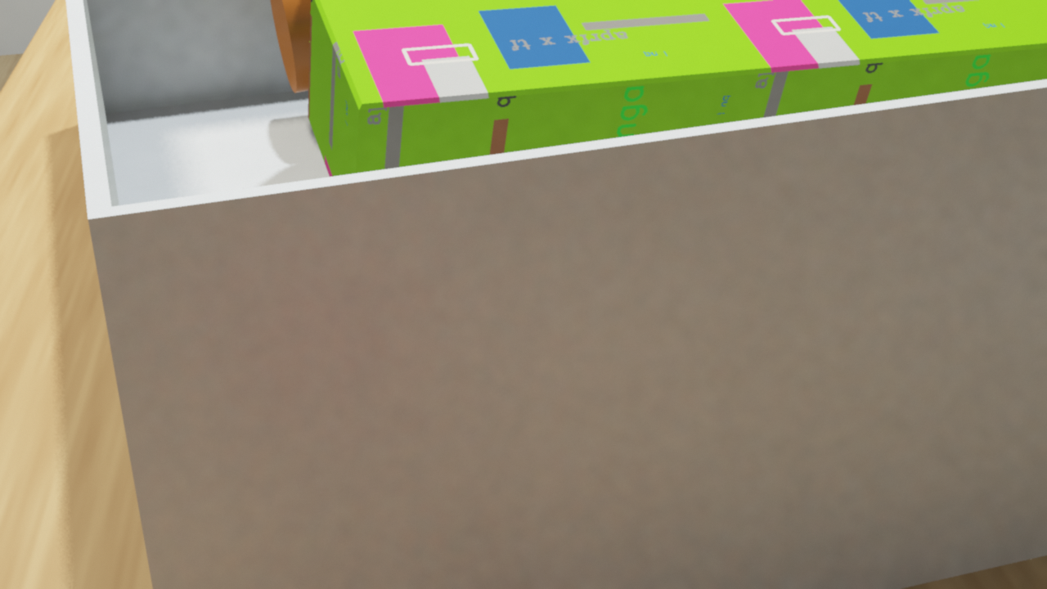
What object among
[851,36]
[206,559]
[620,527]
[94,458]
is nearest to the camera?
[206,559]

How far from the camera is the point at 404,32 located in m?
0.312

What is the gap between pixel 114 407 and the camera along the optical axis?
0.425m

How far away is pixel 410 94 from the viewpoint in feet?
0.971

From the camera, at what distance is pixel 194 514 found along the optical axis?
10.95 inches

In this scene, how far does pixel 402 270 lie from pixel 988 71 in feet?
0.512

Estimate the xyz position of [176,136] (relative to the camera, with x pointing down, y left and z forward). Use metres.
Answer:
(-0.066, 0.145, 0.613)

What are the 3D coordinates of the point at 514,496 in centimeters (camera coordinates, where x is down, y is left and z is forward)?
(4.1, 0.2, 29.8)

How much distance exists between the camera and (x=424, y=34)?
1.026 ft

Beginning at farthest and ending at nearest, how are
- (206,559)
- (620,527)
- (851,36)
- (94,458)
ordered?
1. (94,458)
2. (851,36)
3. (620,527)
4. (206,559)

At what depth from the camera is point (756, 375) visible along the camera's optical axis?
0.303 metres

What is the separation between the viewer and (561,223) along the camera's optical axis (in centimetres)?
27.4

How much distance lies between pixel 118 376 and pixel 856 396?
0.501ft

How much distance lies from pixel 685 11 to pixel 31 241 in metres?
0.294

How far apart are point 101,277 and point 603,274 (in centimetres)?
9.2

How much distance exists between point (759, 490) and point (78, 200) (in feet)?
1.112

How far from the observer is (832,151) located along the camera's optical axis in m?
0.285

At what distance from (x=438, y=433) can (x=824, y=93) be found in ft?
0.389

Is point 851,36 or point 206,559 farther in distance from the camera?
point 851,36

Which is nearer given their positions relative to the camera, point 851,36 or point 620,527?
point 620,527

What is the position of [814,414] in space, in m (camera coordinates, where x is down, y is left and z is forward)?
(0.025, -0.062, 0.312)

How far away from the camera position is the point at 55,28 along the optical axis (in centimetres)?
76.9

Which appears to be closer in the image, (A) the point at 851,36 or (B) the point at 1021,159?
(B) the point at 1021,159
